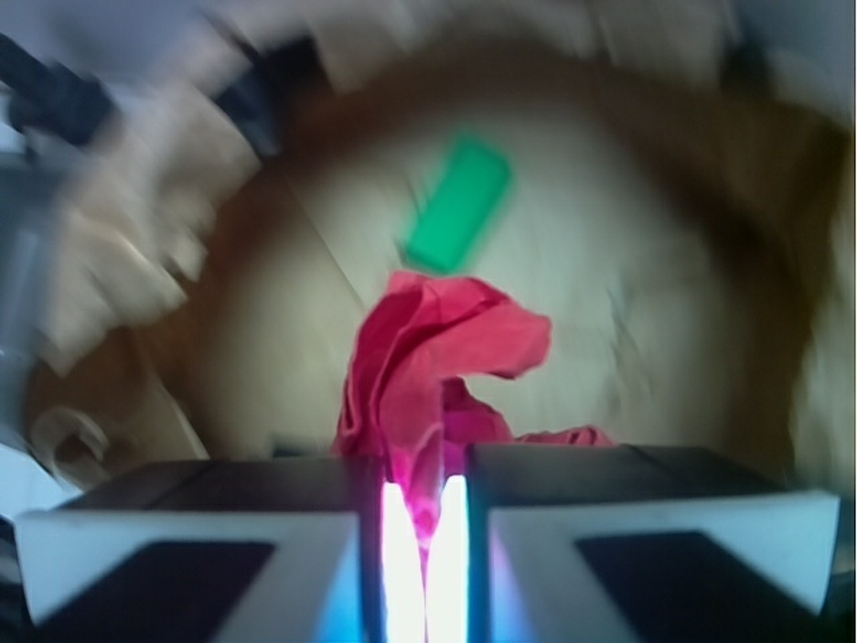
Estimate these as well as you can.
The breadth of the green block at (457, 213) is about 2.8cm.
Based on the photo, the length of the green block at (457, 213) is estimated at 6.6cm.
